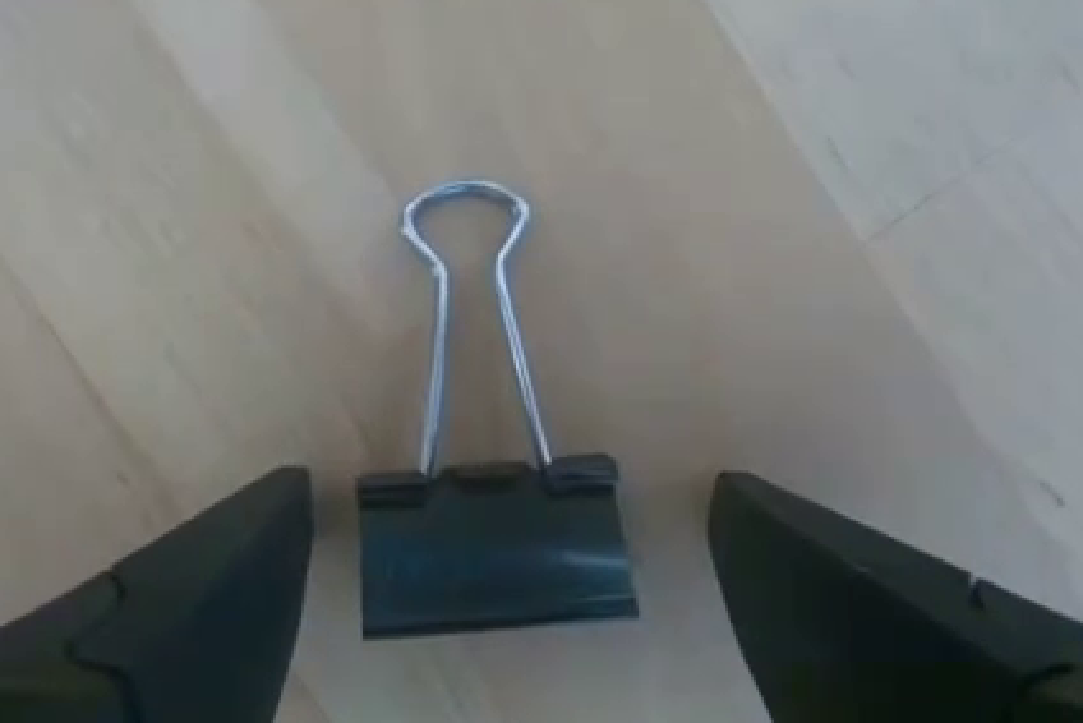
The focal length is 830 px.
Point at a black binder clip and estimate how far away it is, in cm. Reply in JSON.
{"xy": [491, 540], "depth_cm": 10.3}
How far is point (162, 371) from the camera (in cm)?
11.1
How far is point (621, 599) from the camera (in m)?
0.103
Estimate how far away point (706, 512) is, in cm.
11.3
